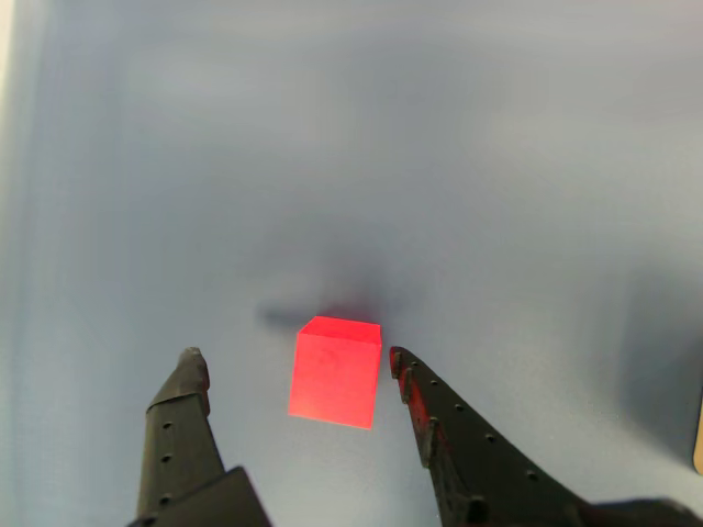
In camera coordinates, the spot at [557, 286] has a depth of 15.2 cm.
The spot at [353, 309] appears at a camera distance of 15.5 cm.
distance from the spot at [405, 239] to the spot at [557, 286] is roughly 8.9 cm
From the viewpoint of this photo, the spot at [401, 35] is 14.6 cm away.
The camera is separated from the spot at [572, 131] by 14.7 cm.
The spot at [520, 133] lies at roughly 14.8 cm from the camera.
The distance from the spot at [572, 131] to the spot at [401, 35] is 10.7 cm.
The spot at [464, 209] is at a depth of 15.2 cm.
